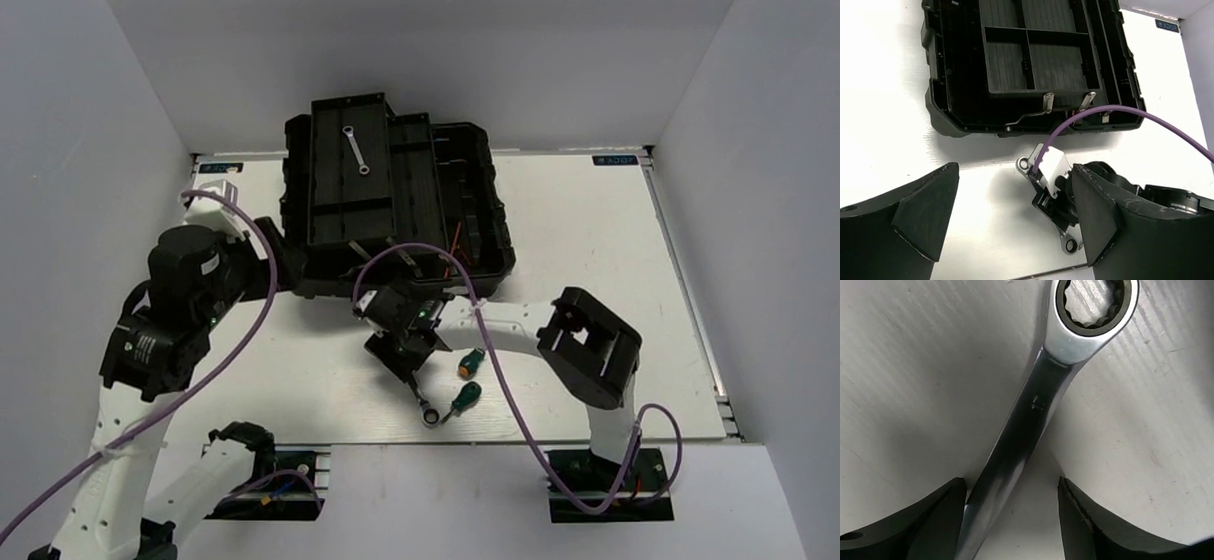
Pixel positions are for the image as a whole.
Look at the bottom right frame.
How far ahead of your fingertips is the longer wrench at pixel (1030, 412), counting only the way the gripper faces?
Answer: roughly 1.1 centimeters
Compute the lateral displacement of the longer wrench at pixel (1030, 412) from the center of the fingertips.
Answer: 0.9 centimeters to the right
